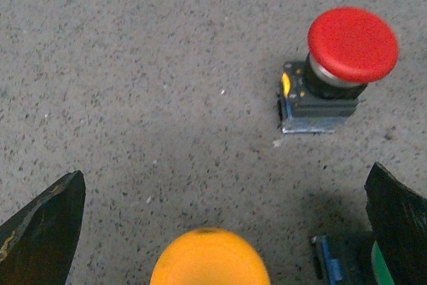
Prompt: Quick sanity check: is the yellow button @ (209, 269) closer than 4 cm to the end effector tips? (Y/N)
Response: Y

